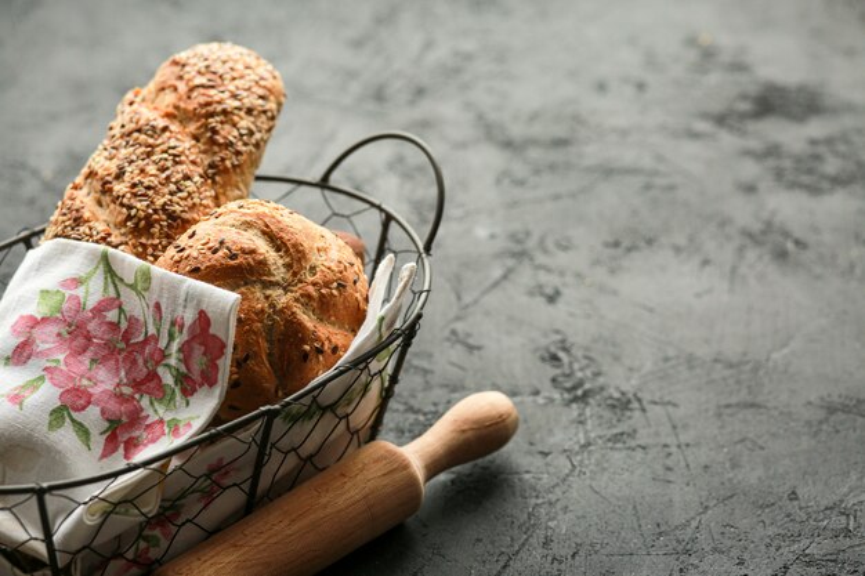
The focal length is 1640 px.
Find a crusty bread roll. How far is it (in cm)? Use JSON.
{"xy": [173, 151], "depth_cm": 95.9}
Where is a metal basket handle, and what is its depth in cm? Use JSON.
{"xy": [429, 158], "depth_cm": 96.7}
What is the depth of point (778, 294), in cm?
119.9
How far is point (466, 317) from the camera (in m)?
1.162
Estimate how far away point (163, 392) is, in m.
0.852
